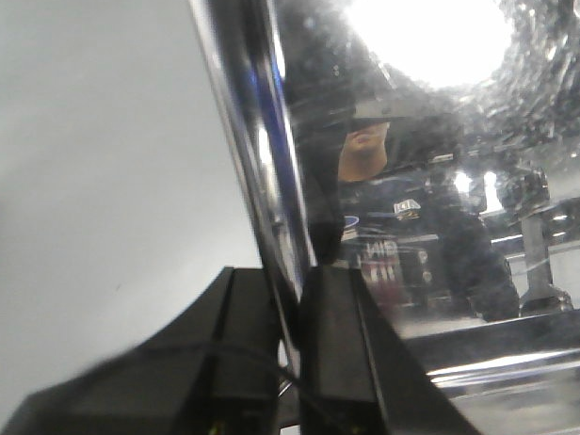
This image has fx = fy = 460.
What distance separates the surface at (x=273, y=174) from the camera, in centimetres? Roughly 16.5cm from the viewpoint.
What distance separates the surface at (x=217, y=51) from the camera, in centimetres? Roughly 15.7cm from the viewpoint.
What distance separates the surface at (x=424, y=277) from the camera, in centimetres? Roughly 19.0cm from the viewpoint.
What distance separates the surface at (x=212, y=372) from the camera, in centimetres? Roughly 7.6cm from the viewpoint.
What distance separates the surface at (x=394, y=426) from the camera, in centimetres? Roughly 6.2cm from the viewpoint.
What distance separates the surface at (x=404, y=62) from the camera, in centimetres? Roughly 15.6cm from the viewpoint.
